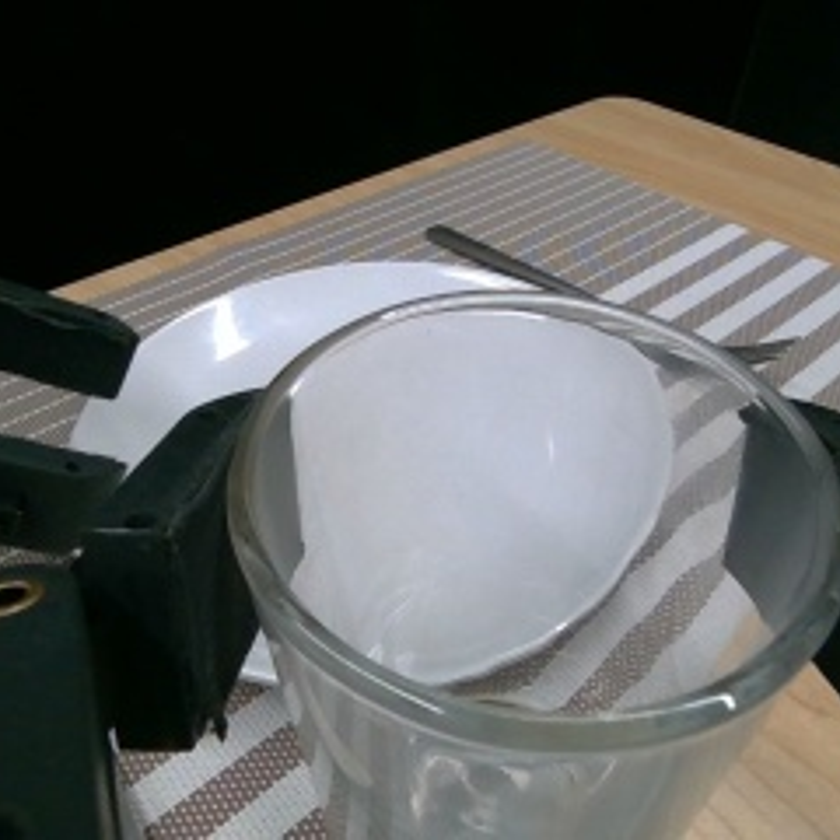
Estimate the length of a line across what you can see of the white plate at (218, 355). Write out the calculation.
Actual size ≈ 15.7 cm
Edge pixels: (74, 427), (430, 263)
Size in the image = √((430 - 74)² + (427 - 263)²) = 392 px
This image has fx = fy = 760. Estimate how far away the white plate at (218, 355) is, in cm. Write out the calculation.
Distance = focal length · actual size / size in the image = 760 · 15.7 / 392 = 30.4 cm
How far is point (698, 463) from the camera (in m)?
0.101
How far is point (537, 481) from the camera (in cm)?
12.6
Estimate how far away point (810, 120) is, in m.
1.322
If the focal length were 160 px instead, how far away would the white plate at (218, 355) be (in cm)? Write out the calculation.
Distance = focal length · actual size / size in the image = 160 · 15.7 / 392 = 6.4 cm
